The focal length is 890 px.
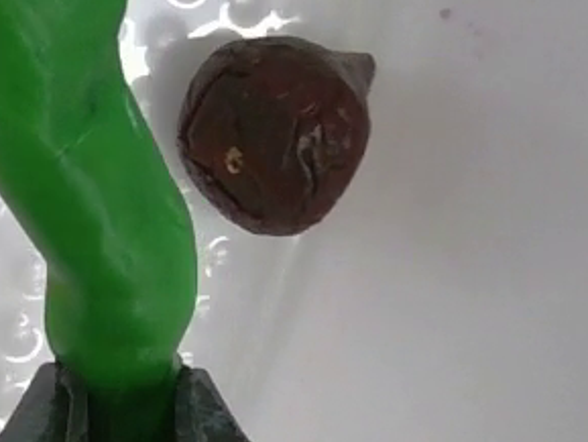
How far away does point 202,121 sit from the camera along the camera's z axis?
23.6 centimetres

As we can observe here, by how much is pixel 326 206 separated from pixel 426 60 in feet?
0.205

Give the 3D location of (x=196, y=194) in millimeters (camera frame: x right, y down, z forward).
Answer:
(-30, -8, 260)

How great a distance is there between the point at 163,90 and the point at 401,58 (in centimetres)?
7.3

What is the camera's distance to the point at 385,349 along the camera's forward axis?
287 millimetres

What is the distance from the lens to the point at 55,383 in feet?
0.406

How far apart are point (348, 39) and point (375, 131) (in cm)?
2.9

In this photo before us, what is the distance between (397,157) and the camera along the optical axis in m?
0.281

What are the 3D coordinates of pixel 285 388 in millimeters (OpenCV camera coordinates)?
(-4, 53, 284)

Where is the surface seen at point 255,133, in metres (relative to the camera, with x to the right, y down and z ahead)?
(-0.011, -0.022, 0.229)

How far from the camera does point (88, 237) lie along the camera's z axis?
11.7 cm

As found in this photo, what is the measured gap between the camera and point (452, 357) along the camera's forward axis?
0.856 feet

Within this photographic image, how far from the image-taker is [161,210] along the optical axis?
0.408 feet

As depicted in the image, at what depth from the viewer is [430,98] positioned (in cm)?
27.4

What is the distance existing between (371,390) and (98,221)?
19.1 centimetres

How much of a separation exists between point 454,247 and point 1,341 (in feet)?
0.434

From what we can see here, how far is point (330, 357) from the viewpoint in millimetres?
288

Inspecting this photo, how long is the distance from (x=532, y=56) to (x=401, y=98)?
0.046m
